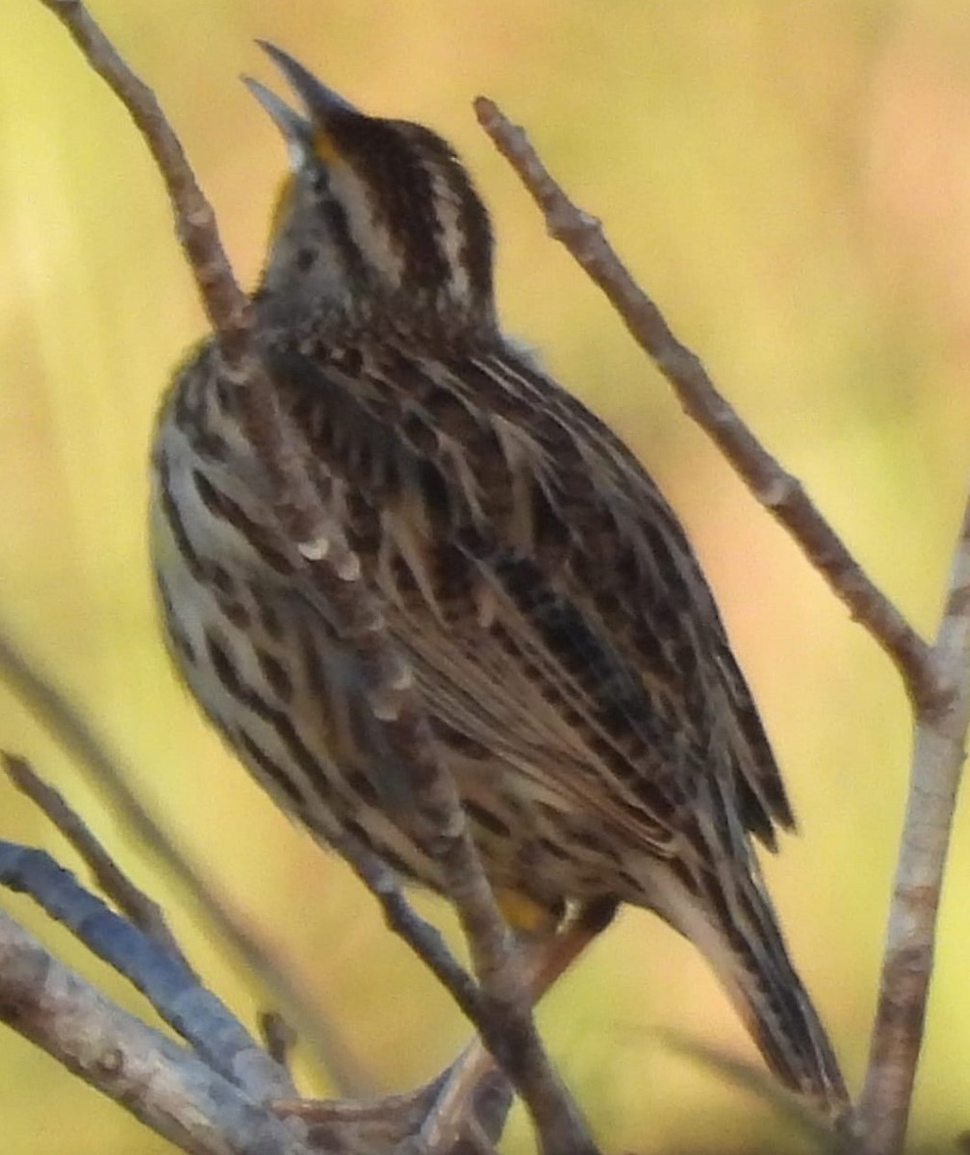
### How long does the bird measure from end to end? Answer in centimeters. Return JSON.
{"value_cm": 23.0}

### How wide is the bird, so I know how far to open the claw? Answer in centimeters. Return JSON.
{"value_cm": 9.5}

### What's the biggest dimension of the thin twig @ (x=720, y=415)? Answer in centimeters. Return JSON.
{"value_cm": 12.6}

